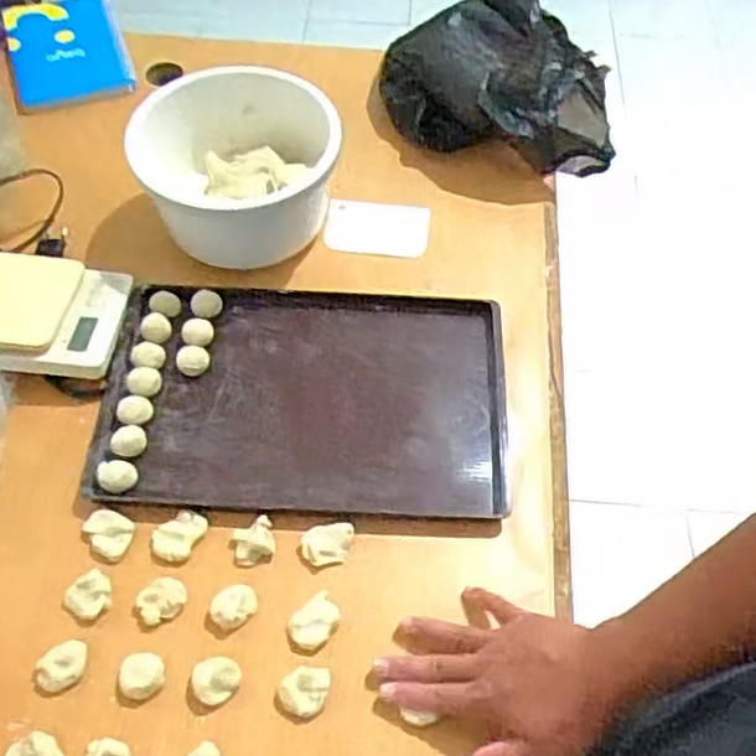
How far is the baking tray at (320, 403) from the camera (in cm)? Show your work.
Opposite edges: (102, 395), (506, 411)
Physical span ≈ 38.3 cm
Apparent span = √((506 - 102)² + (411 - 395)²) = 404 px
Focal length ≈ 800 px
Depth = focal length × physical span / apparent span = 800 × 38.3 / 404 = 75.8 cm
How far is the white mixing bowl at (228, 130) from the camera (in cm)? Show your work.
Opposite edges: (123, 145), (341, 145)
Physical span ≈ 22.7 cm
Apparent span = 341 - 123 = 218 px
Depth = focal length × physical span / apparent span = 800 × 22.7 / 218 = 83.3 cm
